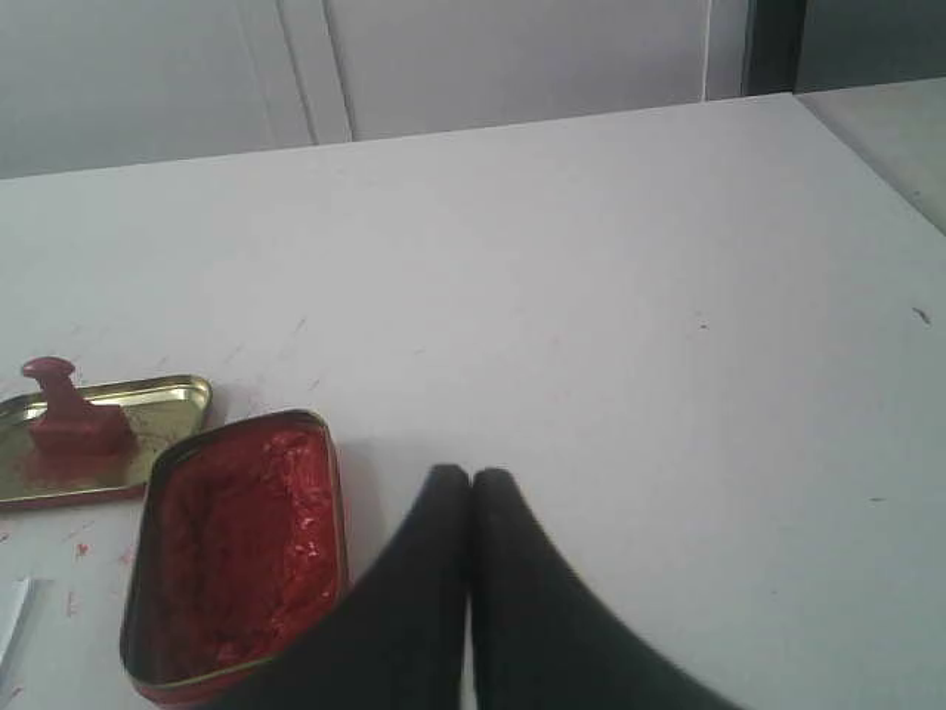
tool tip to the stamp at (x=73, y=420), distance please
around 35.3 centimeters
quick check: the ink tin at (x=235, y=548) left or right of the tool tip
left
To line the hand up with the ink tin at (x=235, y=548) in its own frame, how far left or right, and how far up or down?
10.1 centimeters left; 13.4 centimeters down
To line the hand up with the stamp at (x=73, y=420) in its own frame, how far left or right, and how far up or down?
21.3 centimeters left; 11.8 centimeters down
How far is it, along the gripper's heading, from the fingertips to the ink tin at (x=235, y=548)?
around 16.7 centimeters
